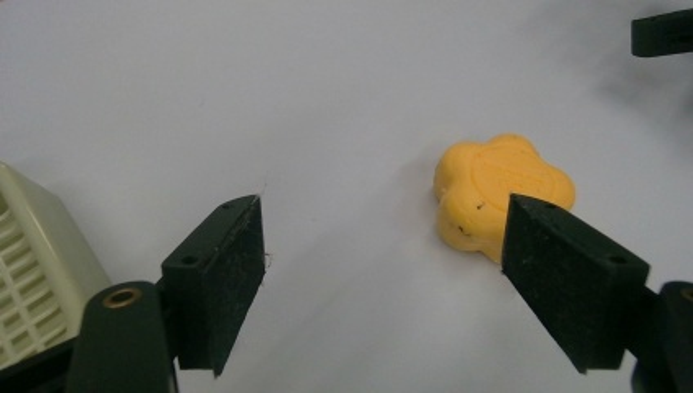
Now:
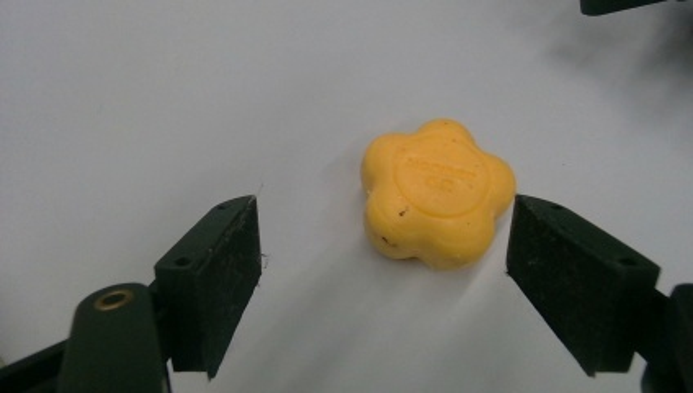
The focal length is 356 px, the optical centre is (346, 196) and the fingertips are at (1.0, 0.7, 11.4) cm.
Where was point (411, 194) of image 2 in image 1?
[486, 192]
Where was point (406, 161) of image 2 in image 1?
[481, 165]
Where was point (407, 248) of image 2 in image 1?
[479, 238]
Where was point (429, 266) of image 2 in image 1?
[491, 259]
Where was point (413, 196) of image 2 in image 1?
[488, 194]
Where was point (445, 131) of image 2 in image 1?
[514, 144]
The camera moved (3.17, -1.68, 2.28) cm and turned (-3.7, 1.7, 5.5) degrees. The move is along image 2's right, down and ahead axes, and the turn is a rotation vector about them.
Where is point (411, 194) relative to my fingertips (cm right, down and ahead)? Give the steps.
In image 1: (486, 192)
Lens distortion: small
With the camera's turn undone = (486, 192) rotated by (3.7, -1.7, -5.5) degrees = (472, 156)
Shift in x = 472 − 411 = 61 px
Pixels from centre = 472 − 346 = 126 px
Depth = (focal length × move right − pixels from centre × move ahead) ÷ shift = (356 × 3.17 − 126 × 2.28) ÷ 61 = (1128.52 − 287.28) ÷ 61 = 841.24 ÷ 61 = 13.8 cm
Right of the camera = (x − centre x) × depth ÷ focal length = (411 − 346) × 13.8 ÷ 356 = 2.5 cm
Down from the camera = (y − centre y) × depth ÷ focal length = (194 − 196) × 13.8 ÷ 356 = -0.1 cm
Offset = (right, down, depth) − fingertips = (2.5, -0.1, 13.8) − (1.0, 0.7, 11.4) = (1.5, -0.8, 2.4) cm
Between the fingers? no
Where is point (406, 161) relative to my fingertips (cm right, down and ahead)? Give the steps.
In image 1: (481, 165)
Lens distortion: small
With the camera's turn undone = (481, 165) rotated by (3.7, -1.7, -5.5) degrees = (466, 130)
Shift in x = 466 − 406 = 60 px
Pixels from centre = 466 − 346 = 120 px
Depth = (focal length × move right − pixels from centre × move ahead) ÷ shift = (356 × 3.17 − 120 × 2.28) ÷ 60 = (1128.52 − 273.6) ÷ 60 = 854.92 ÷ 60 = 14.2 cm
Right of the camera = (x − centre x) × depth ÷ focal length = (406 − 346) × 14.2 ÷ 356 = 2.4 cm
Down from the camera = (y − centre y) × depth ÷ focal length = (161 − 196) × 14.2 ÷ 356 = -1.4 cm
Offset = (right, down, depth) − fingertips = (2.4, -1.4, 14.2) − (1.0, 0.7, 11.4) = (1.4, -2.1, 2.8) cm
Between the fingers? no
